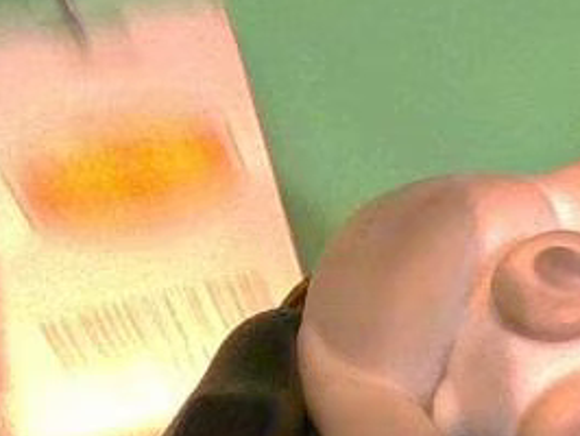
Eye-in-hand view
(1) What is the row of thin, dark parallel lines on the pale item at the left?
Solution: It is a printed barcode.
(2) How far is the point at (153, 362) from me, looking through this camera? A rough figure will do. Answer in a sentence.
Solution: Relative to the camera, the point at (153, 362) sits at a depth of 135 millimeters.
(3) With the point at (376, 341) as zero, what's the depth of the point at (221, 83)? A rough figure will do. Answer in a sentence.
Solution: How much farther the point at (221, 83) is than the point at (376, 341) from the camera: 85 millimeters.
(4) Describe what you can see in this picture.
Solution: A smooth, rounded pinkish object sits at the right by a dark gripper finger, with a pale card-like item bearing an orange patch and a barcode at the left, all against a green background.
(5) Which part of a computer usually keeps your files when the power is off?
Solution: The storage drive
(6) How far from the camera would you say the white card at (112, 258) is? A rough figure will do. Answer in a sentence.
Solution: The distance between the lens and the white card at (112, 258) is 143 millimeters.
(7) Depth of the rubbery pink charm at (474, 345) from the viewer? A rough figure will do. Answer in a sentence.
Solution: The estimated depth of the rubbery pink charm at (474, 345) from the camera is 79 millimeters.
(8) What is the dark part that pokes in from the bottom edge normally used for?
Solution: It looks like a gripper finger, which is used for grasping and holding things.
